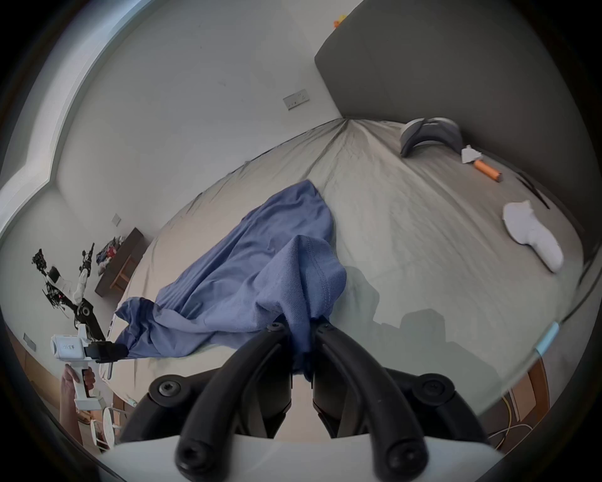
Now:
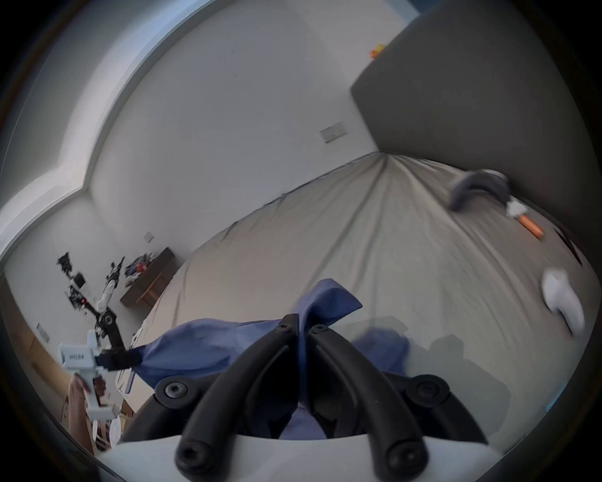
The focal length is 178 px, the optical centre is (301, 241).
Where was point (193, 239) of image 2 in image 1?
[159, 216]
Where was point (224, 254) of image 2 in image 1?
[188, 224]
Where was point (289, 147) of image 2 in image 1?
[252, 115]
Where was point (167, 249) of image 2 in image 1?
[135, 229]
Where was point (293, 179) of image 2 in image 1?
[256, 147]
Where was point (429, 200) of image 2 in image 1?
[382, 150]
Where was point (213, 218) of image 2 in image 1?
[177, 192]
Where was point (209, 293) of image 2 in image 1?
[174, 260]
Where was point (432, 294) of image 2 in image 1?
[379, 223]
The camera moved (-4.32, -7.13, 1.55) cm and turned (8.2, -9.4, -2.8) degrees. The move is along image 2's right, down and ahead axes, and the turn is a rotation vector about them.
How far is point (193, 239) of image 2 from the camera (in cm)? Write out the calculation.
Match in image 1: (159, 216)
Lens distortion: too large to triangulate
Depth ~ 160.8 cm
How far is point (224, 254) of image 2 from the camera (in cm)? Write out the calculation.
Match in image 1: (188, 224)
Lens distortion: too large to triangulate
Depth ~ 98.7 cm
